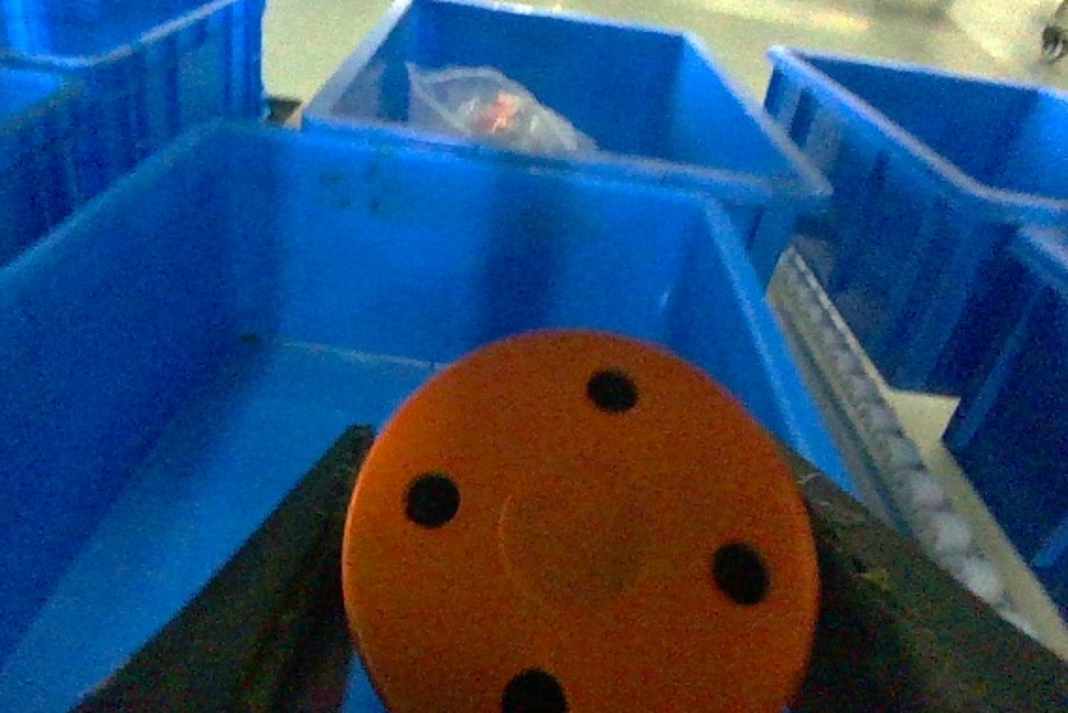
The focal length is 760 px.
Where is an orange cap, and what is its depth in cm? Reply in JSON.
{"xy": [580, 537], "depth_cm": 6.7}
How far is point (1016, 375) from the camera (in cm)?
48.8
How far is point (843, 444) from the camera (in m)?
0.52
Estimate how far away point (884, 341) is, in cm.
60.1
